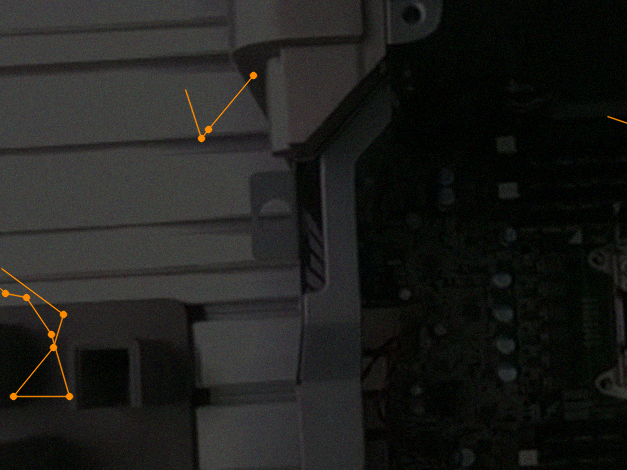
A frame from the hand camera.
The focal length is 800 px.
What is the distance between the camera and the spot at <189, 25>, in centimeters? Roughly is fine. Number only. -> 40
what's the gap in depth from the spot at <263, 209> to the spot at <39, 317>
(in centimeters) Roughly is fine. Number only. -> 16
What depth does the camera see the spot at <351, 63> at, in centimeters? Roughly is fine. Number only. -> 22
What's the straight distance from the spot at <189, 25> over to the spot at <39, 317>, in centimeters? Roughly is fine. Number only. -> 16
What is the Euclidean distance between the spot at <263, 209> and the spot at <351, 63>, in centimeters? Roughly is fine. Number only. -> 5
